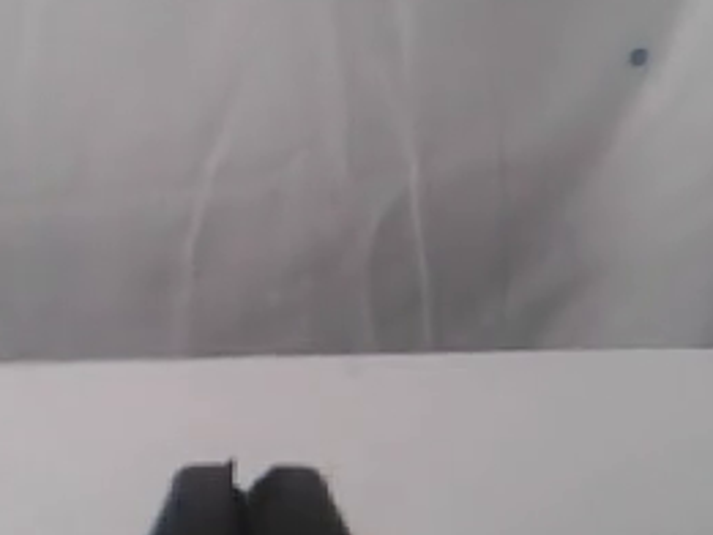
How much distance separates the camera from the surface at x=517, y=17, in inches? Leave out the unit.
30.3
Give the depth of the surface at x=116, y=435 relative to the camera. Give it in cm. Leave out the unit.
66.7
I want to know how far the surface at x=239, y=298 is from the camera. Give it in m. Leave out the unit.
0.835
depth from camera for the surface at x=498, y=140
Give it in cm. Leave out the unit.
80.3
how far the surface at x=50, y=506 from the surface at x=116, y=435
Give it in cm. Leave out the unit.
7.1
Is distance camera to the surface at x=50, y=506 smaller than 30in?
yes
